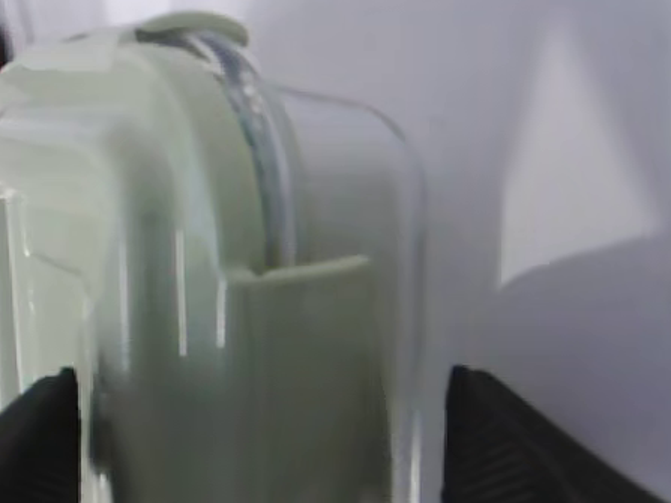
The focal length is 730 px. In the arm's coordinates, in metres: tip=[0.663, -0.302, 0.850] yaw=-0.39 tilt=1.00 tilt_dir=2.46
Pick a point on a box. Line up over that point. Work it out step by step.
Box: at (230, 382)
Spot straight below the gripper: (257, 417)
Offset right in the picture ≈ 0.016 m (as if seen from straight overhead; perspective puts the point's pixel left of the landing spot)
Offset up in the picture ≈ 0.013 m
Picture right, in the arm's axes = (cos(yaw), sin(yaw)) = (cos(-0.39), sin(-0.39)) = (0.925, -0.380)
Picture up, in the arm's axes = (-sin(yaw), cos(yaw)) = (0.380, 0.925)
Move = offset right × picture right + offset up × picture up = 0.016 × (0.925, -0.380) + 0.013 × (0.380, 0.925) = (0.020, 0.006) m
New position = tip + move = (0.663, -0.302) + (0.020, 0.006) = (0.683, -0.296) m
Distance to move = √(0.020² + 0.006²) = 0.021 m
Already lined up (within 0.02 m)? 0.021 ≥ 0.02, so no
